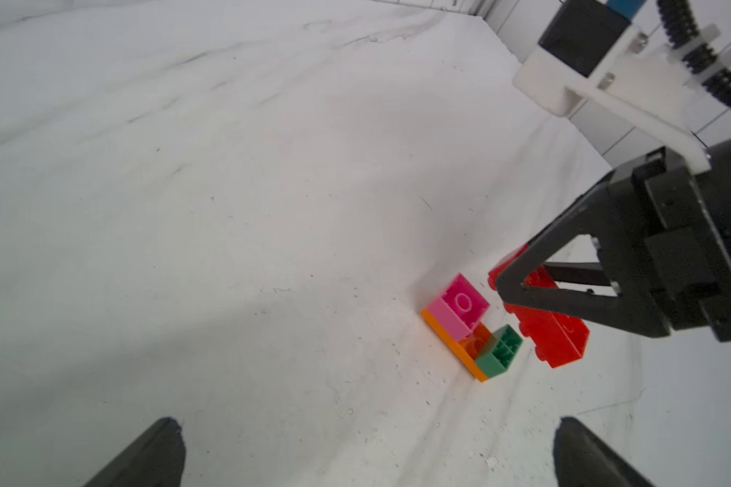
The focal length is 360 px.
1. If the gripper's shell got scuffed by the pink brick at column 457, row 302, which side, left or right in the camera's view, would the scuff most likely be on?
Right
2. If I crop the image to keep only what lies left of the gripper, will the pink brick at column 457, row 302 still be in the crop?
No
